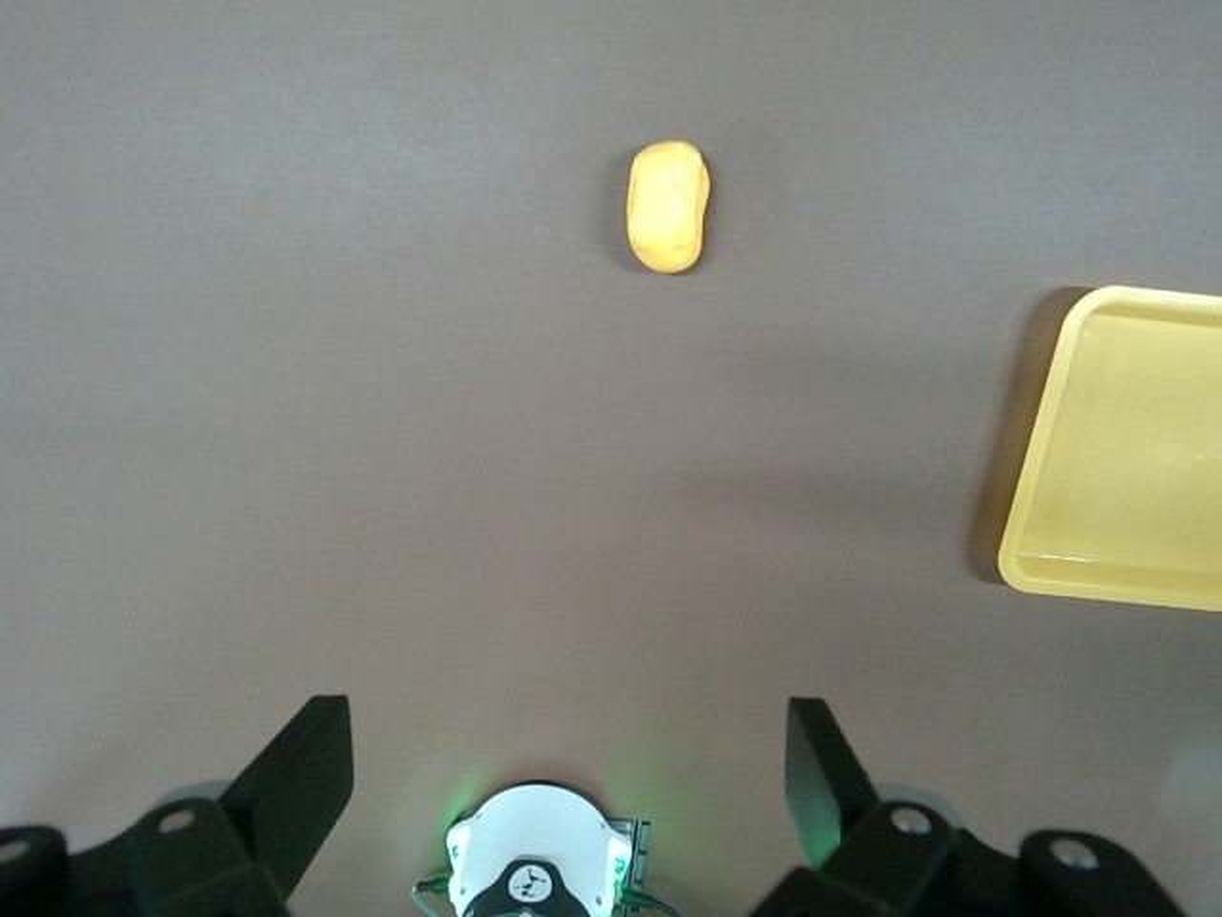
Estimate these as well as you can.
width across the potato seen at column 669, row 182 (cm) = 6
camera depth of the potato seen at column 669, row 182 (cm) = 51
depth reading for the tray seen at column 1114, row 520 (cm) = 64
